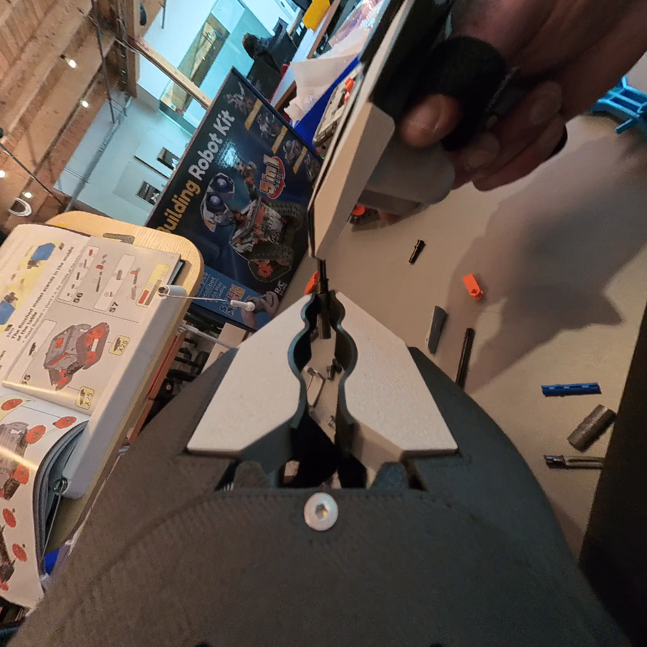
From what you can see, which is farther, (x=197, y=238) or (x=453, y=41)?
(x=197, y=238)

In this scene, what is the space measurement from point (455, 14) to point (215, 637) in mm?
190

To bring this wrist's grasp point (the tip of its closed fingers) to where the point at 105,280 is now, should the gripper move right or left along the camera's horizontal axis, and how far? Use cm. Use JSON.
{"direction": "left", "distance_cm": 24.8}

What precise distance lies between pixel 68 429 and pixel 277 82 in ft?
12.61

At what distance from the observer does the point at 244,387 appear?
8.0 cm

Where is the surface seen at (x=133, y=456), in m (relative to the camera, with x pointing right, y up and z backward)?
(-0.043, -0.030, -0.062)

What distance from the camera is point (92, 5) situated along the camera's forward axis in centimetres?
392.2

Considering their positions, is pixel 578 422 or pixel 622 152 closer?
pixel 578 422

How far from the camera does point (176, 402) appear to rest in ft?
0.24

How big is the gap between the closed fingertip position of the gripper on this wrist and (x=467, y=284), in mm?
132

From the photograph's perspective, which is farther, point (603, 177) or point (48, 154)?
point (48, 154)

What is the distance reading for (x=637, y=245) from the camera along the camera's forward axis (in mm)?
155

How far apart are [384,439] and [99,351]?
32.1 cm

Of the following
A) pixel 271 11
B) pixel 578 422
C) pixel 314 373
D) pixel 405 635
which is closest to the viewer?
pixel 405 635

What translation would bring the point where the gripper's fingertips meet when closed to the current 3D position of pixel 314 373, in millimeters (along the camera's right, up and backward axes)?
(-11, -73, -159)

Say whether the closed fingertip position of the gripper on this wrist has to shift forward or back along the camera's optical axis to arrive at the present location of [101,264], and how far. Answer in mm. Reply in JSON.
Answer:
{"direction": "forward", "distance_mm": 165}

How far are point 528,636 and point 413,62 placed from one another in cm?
15.3

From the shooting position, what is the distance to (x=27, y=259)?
32.9 cm

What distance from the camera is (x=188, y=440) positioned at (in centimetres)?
6.5

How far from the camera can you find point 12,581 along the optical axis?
23.1cm

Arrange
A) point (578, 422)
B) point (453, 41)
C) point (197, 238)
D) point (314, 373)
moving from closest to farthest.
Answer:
point (453, 41) → point (578, 422) → point (314, 373) → point (197, 238)

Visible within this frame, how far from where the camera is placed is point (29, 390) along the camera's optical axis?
27.2 centimetres

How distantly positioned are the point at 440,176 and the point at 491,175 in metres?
0.05

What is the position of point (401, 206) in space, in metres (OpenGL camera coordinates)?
(0.046, 0.069, -0.160)

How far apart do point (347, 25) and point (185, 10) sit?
7119 mm

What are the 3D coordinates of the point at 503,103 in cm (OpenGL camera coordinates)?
(8.8, 10.8, -13.3)

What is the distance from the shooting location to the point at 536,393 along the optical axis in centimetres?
16.2
